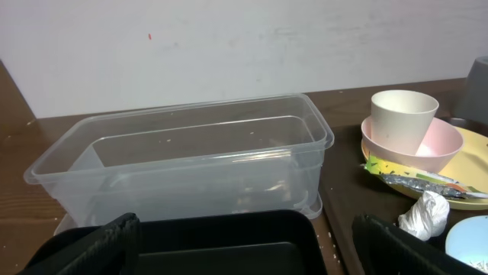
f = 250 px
Trimming one side off the image so that the yellow plate seen at (467, 168) stays in, which side goes, the left or right?
A) left B) right
A)
Is a small rightward camera yaw a good way to centre the light blue bowl seen at (467, 241)?
A) yes B) no
A)
Suppose a robot drags the light blue bowl seen at (467, 241) a little to the left. Relative to the image, is that away from the centre or toward the centre?
A) away from the centre B) toward the centre
B)
On a centred gripper, which side is a bumper pad against the pink bowl seen at (443, 142) least needed, left or right?
A) left B) right
A)
